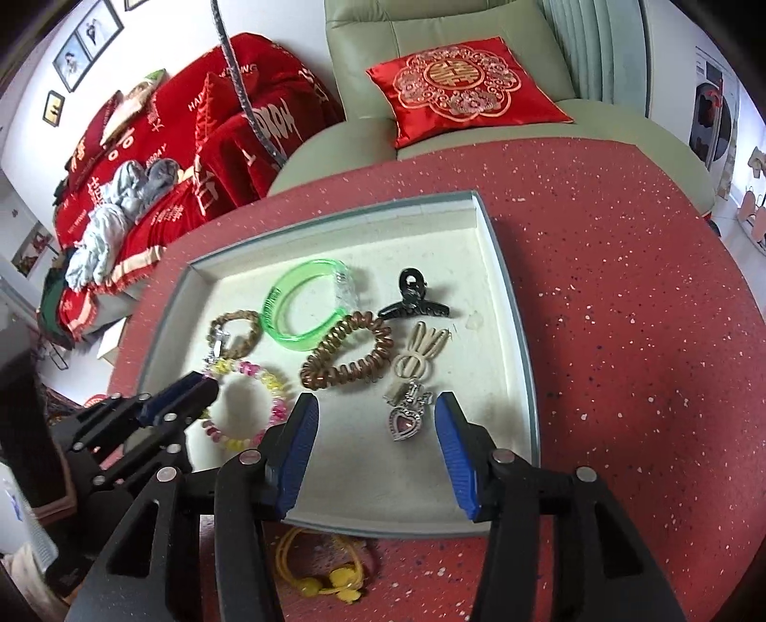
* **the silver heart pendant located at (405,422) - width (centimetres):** 1.8
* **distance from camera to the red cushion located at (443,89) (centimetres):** 48.0
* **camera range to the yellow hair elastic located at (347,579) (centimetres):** 11.1
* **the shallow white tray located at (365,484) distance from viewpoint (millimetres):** 143
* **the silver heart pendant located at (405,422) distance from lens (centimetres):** 15.3
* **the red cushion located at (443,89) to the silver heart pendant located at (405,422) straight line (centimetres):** 67.5
